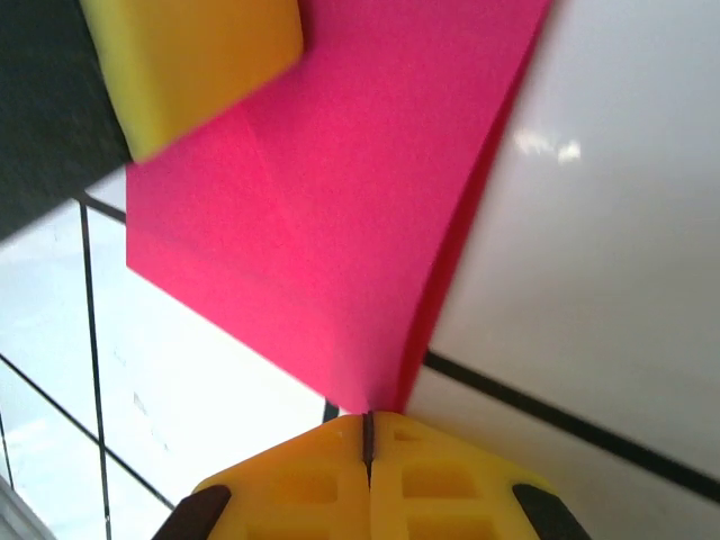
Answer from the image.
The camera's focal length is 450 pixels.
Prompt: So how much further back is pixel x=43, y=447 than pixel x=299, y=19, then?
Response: 13.7 centimetres

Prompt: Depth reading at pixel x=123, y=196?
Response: 12.5 centimetres

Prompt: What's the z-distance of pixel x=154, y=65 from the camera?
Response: 5.5 centimetres

